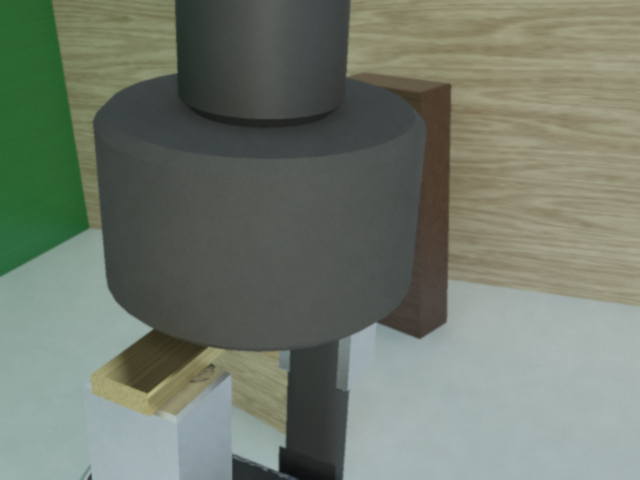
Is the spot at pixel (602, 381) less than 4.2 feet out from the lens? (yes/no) no
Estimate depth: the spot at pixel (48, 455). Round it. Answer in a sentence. From where the picture was taken, the spot at pixel (48, 455) is about 6 feet away.
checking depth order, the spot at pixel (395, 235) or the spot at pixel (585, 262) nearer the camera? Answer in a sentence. Checking the spot at pixel (395, 235) against the spot at pixel (585, 262), the one with less depth is the spot at pixel (395, 235).
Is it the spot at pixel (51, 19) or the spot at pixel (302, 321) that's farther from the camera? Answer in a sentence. From the camera's viewpoint, the farther of the spot at pixel (51, 19) and the spot at pixel (302, 321) is the spot at pixel (51, 19).
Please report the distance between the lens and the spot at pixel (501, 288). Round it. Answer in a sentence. The camera is separated from the spot at pixel (501, 288) by 9 feet.
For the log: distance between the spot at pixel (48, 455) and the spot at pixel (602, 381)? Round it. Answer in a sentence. Going straight from the spot at pixel (48, 455) to the spot at pixel (602, 381) covers 5 feet.
